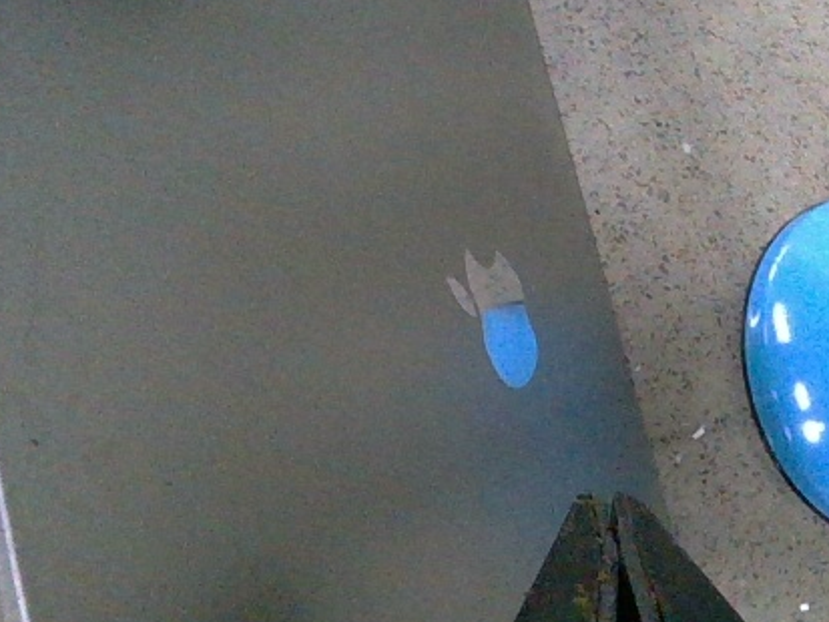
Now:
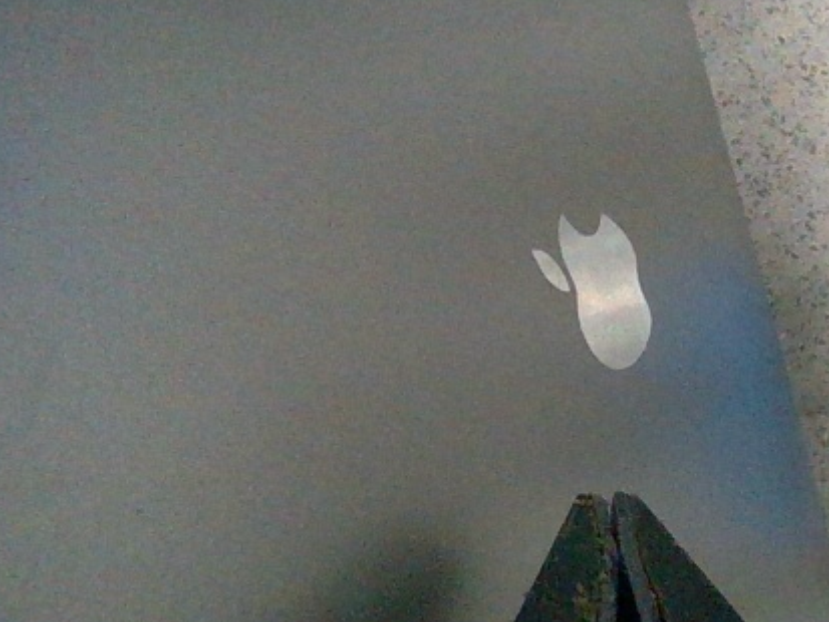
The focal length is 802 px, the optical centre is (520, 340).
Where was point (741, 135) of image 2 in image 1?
[599, 187]
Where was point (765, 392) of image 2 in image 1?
[618, 420]
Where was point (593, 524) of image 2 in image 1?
on the gripper
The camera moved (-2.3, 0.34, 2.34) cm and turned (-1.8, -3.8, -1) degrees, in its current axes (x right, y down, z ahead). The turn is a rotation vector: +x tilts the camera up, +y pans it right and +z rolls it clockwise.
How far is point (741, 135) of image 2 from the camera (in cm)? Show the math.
In image 1: (599, 187)
Lens distortion: small
With the camera's turn undone = (599, 187) rotated by (1.8, 3.8, 1) degrees = (657, 161)
Shift in x = 657 − 741 = -84 px
Pixels from centre = 657 − 520 = 137 px
Depth = (focal length × move right − pixels from centre × move ahead) / shift = (802 × (-2.3) − 137 × 2.34) / (-84) = (-1844.6 − 320.58) / (-84) = -2165.18 / (-84) = 25.8 cm
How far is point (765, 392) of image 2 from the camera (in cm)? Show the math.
In image 1: (618, 420)
Lens distortion: small
With the camera's turn undone = (618, 420) rotated by (1.8, 3.8, 1) degrees = (671, 397)
Shift in x = 671 − 765 = -94 px
Pixels from centre = 671 − 520 = 151 px
Depth = (focal length × move right − pixels from centre × move ahead) / shift = (802 × (-2.3) − 151 × 2.34) / (-94) = (-1844.6 − 353.34) / (-94) = -2197.94 / (-94) = 23.4 cm
